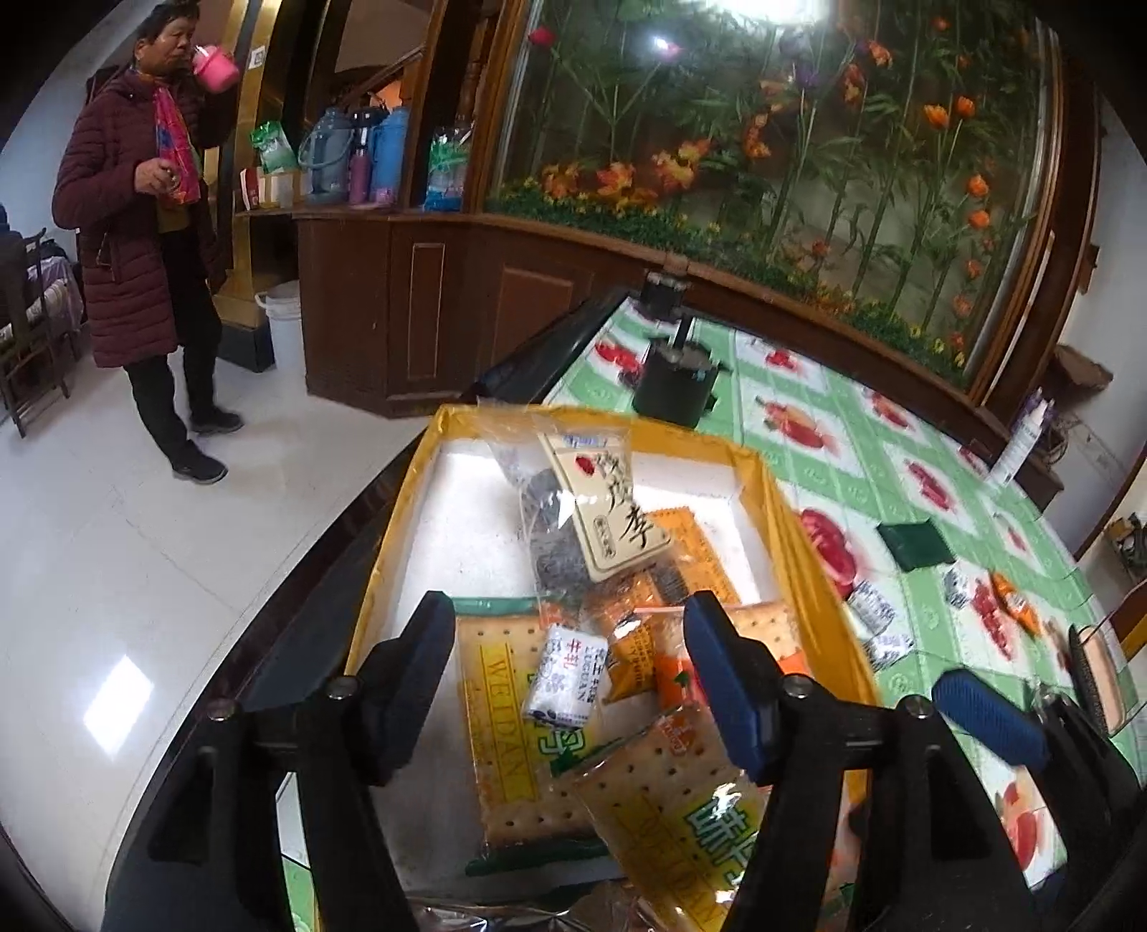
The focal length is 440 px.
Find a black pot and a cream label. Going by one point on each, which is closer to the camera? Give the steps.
Black pot: at (674, 387), depth ≈ 32.3 cm
Cream label: at (610, 517), depth ≈ 16.4 cm
Compare the depths: 16.4 < 32.3
Closer to the camera: cream label
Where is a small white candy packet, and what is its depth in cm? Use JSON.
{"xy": [565, 680], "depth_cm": 13.2}
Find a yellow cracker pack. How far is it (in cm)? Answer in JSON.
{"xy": [501, 725], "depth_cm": 12.9}
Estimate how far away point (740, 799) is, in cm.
9.8
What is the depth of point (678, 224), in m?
1.125
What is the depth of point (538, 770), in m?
0.121
